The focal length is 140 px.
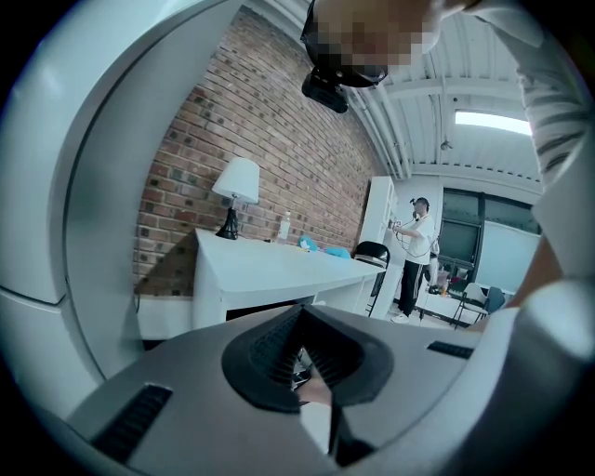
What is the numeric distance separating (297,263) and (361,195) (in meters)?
1.624

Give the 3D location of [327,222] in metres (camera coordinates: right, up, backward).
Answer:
(0.279, 0.129, -1.330)

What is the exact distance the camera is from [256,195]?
1.961 feet

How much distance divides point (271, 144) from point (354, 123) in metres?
1.303

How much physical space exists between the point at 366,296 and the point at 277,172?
1.158m

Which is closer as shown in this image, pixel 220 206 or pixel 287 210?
pixel 220 206

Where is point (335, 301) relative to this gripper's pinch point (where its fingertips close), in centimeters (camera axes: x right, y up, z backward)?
(24.7, -41.0, -80.5)

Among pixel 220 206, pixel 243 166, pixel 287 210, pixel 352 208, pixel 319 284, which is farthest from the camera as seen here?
pixel 352 208

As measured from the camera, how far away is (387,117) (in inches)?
57.22

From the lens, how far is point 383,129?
1.429 metres

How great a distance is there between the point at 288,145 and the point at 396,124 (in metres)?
1.557

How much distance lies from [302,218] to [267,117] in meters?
0.744

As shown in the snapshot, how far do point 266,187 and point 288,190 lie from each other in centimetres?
17.6

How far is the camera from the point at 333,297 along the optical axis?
3.053ft

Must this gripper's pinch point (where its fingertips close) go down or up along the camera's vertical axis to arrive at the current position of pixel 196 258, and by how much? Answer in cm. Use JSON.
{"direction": "down", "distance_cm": 6.4}

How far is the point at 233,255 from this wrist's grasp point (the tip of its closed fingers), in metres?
0.330

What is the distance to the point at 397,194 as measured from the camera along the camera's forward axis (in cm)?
248.1

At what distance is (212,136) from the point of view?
54.8cm

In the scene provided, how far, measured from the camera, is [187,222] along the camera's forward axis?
56.5 centimetres

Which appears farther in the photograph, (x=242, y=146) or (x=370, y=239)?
(x=370, y=239)

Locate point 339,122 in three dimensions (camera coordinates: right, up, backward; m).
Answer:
(0.421, 1.173, -1.177)

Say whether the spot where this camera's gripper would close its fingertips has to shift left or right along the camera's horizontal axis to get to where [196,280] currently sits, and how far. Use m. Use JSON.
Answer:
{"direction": "left", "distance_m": 0.461}

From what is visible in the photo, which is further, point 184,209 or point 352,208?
point 352,208

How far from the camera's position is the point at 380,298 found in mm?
1458

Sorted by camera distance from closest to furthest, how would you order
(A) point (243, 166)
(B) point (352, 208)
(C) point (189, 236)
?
(A) point (243, 166), (C) point (189, 236), (B) point (352, 208)

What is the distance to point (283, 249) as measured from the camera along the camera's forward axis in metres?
0.731

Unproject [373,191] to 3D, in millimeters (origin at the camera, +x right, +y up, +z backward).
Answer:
(1010, 599, -1727)
